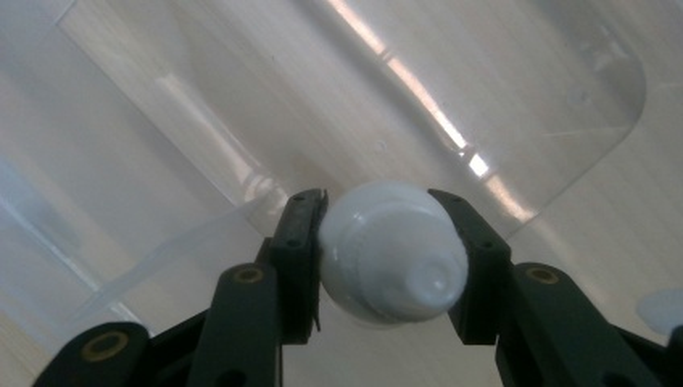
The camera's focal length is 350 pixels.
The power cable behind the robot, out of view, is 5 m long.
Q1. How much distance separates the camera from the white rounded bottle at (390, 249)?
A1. approximately 7.0 centimeters

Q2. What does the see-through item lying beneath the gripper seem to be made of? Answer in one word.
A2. Plastic

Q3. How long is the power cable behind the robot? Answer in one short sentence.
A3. The power cable is 5 m long.

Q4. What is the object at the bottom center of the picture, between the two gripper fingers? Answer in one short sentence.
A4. It is a white, rounded object that looks like a small bottle.

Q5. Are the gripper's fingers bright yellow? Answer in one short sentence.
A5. No, the gripper's fingers are black.

